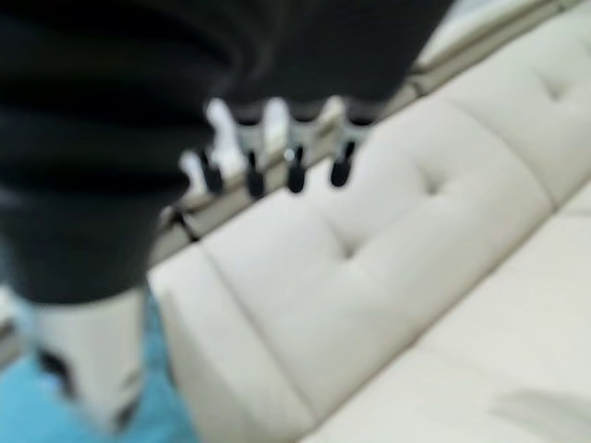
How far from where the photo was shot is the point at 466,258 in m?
0.498

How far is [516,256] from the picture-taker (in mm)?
502

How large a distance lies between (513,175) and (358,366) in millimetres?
463

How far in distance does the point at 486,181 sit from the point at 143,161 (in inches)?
25.41

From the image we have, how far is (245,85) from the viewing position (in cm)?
7.0

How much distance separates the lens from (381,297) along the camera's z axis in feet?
1.541

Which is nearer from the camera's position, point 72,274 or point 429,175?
point 72,274

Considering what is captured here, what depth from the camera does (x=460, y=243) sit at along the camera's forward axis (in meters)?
0.505

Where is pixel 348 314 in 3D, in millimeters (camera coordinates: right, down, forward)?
(106, 124, 459)

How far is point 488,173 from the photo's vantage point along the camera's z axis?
55.2 centimetres

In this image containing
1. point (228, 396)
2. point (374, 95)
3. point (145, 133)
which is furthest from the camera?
point (228, 396)

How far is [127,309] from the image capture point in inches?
3.31

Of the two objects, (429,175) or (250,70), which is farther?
(429,175)

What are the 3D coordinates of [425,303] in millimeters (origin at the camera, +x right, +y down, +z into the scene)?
(231, 109, 470)

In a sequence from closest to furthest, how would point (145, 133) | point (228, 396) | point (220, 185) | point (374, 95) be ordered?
point (145, 133)
point (374, 95)
point (220, 185)
point (228, 396)

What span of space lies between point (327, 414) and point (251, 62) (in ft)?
1.518

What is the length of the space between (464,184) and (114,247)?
61.7 centimetres

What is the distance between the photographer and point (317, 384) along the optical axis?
42.5cm

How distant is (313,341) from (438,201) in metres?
0.334

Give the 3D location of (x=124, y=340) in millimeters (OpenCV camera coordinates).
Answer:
(-49, 32, 91)

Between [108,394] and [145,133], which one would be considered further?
[108,394]

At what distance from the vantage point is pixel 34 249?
0.203 feet

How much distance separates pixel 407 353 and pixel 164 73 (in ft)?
1.623
